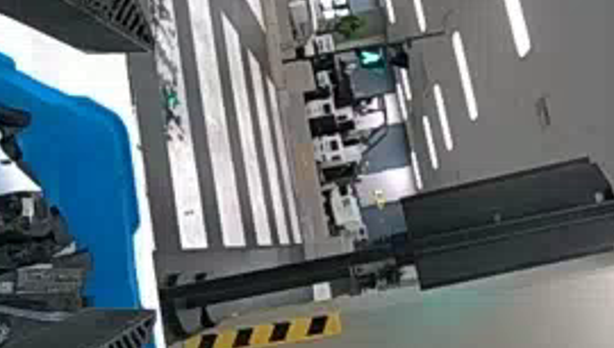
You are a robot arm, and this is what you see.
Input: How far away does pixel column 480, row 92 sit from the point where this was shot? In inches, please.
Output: The camera is 242.8 in from pixel column 480, row 92.
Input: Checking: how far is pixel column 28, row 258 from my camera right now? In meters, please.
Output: The depth is 0.390 m.
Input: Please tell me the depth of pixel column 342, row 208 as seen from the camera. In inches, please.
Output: It's roughly 353.9 in from the lens.
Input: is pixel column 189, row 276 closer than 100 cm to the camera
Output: No
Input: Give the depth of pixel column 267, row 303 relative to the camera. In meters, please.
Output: Estimated at 4.245 m.
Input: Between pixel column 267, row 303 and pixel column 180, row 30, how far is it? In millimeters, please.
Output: My estimate is 2308 mm.
